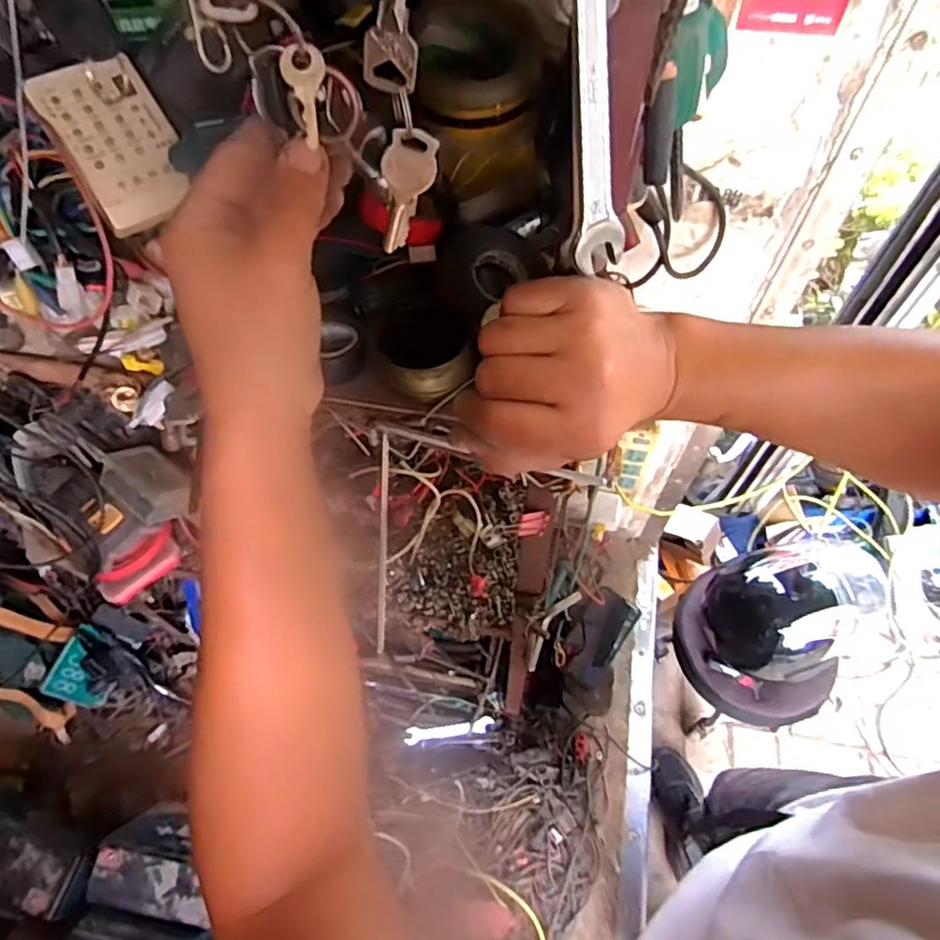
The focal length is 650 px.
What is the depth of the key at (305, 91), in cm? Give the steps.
Endpoints: (282, 51), (318, 147)
True size ≈ 4.0 cm
Apparent size = √((318 - 282)² + (147 - 51)²) = 103 px
Distance = focal length · true size / apparent size = 650 · 4.0 / 103 = 25.2 cm
